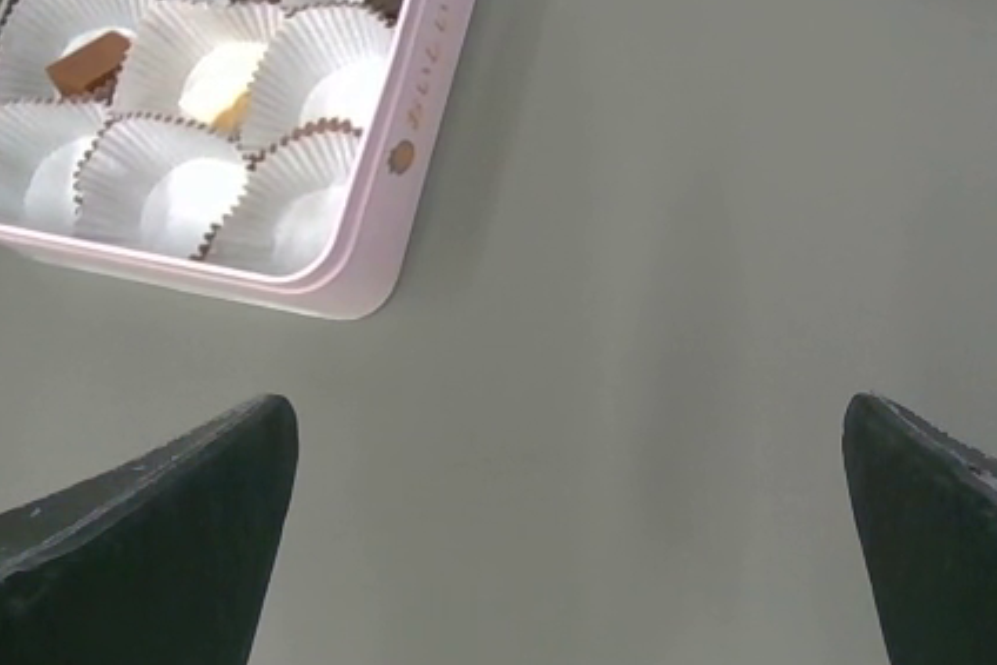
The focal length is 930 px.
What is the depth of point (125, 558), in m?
0.094
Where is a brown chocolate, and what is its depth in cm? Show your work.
Position in the image: (85, 71)
Opposite edges: (57, 91), (129, 51)
Span in the image = sqrt((129 - 57)^2 + (91 - 51)^2) = 82 px
Actual span ≈ 3.2 cm
Depth = focal length * actual span / span in the image = 930 * 3.2 / 82 = 36.3 cm
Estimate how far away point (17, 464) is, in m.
0.361
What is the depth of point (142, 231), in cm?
36.9
